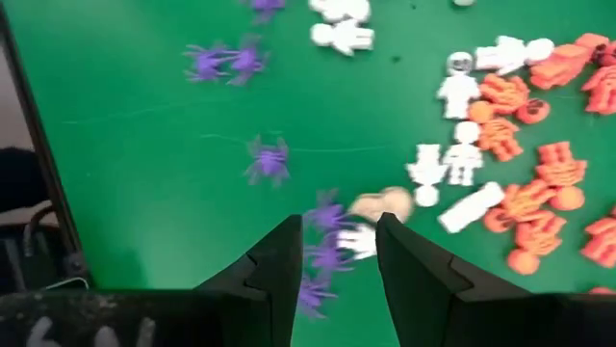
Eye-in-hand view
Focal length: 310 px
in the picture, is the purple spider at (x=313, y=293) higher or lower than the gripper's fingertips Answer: Lower.
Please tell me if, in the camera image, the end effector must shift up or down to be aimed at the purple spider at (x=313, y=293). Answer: Down.
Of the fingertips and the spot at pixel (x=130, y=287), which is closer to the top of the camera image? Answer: The fingertips.
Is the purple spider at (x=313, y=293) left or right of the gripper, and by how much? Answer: Left by 0.008 metres.
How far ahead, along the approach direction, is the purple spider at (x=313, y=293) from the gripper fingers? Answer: 0.063 metres.
